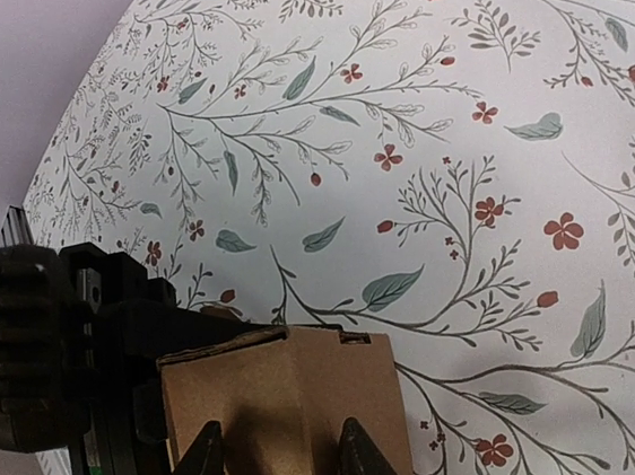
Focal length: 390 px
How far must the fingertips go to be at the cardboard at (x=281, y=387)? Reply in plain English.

Measured from the fingertips, the cardboard at (x=281, y=387) is 1.6 cm away.

